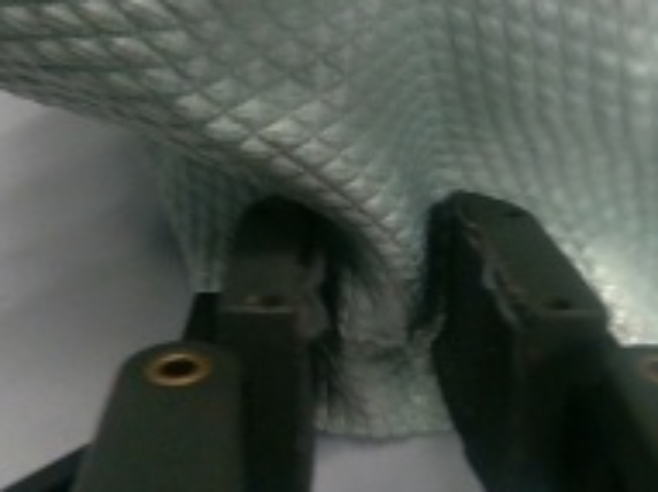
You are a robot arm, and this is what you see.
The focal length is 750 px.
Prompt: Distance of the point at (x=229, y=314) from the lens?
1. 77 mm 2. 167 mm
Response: 1

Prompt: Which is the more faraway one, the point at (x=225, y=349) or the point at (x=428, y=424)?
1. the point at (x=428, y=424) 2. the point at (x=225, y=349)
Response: 1

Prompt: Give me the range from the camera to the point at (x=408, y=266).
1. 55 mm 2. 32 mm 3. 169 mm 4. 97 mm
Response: 4

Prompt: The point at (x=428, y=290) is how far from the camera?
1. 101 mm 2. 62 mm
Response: 1

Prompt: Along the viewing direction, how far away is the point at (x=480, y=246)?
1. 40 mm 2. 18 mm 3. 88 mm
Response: 3

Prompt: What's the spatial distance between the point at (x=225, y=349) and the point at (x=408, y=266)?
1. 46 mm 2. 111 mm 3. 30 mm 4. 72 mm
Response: 3

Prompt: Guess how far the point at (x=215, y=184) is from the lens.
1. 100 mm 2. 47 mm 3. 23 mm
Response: 1

